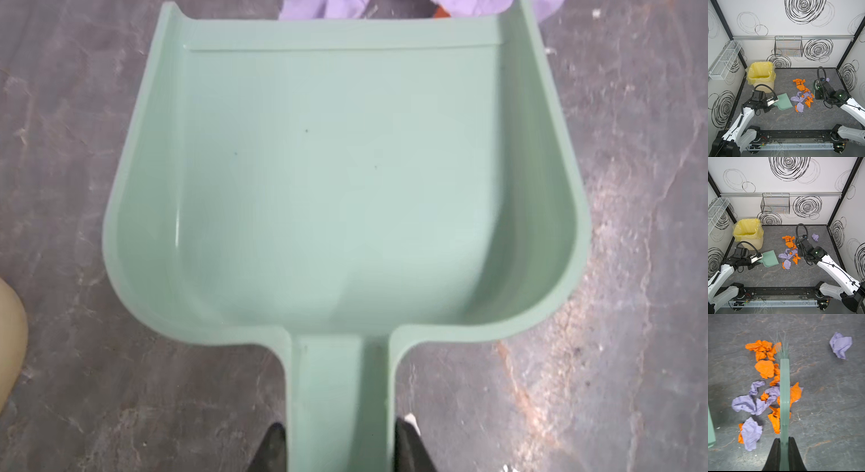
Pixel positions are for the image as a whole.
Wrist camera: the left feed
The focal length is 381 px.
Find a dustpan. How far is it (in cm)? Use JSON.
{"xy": [344, 159], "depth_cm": 14.0}
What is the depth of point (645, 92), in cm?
22.3
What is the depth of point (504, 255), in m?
0.129
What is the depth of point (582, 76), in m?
0.229
